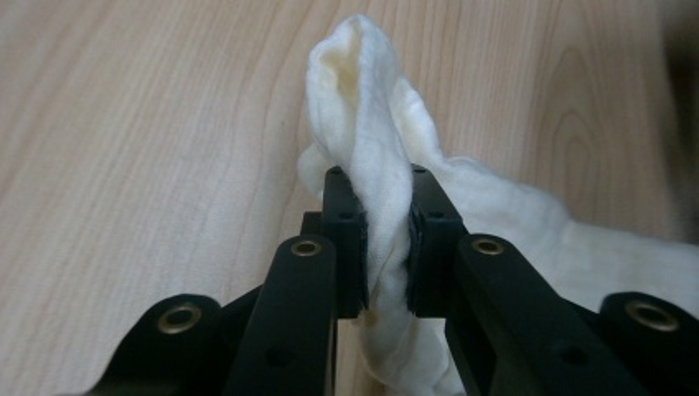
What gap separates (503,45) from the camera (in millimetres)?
170

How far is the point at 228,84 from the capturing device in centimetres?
15.5

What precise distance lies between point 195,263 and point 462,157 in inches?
4.36

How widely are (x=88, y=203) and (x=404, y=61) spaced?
0.143m

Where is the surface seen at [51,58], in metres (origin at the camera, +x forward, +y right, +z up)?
(0.155, -0.130, 0.061)

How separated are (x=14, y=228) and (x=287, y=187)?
10.0cm

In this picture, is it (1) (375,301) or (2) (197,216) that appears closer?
(1) (375,301)

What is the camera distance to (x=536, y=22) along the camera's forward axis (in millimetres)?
176

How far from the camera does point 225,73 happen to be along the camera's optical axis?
0.513 feet

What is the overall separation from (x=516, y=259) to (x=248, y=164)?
0.347 feet

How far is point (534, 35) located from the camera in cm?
17.3

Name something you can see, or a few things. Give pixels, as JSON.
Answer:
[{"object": "crumpled white cloth", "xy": [363, 106]}]

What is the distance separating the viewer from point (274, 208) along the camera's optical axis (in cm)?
13.6

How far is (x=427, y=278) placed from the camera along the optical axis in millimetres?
83

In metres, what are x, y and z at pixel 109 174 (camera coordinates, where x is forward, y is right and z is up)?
(0.138, -0.093, 0.009)

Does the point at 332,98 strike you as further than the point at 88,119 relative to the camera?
No

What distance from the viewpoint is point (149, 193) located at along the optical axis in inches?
5.35

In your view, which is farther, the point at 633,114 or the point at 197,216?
the point at 633,114
